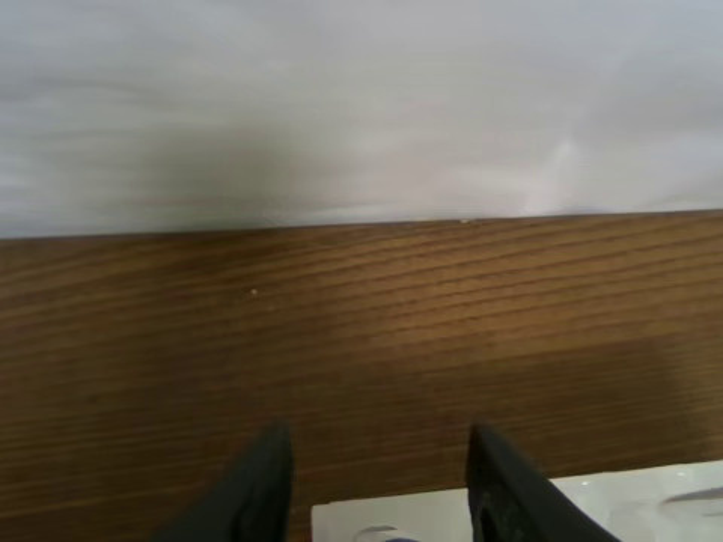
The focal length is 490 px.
[INFO] the point at x=196, y=73 or the point at x=583, y=148 farther away: The point at x=583, y=148
[INFO] the point at x=683, y=360 distance to camera: 24 cm
[INFO] nearer item, the point at x=574, y=276 vs the point at x=181, y=146: The point at x=181, y=146
[INFO] more distant: the point at x=625, y=173 or the point at x=446, y=431: The point at x=625, y=173
[INFO] dist the point at x=181, y=146 to the point at x=196, y=73: 4 cm
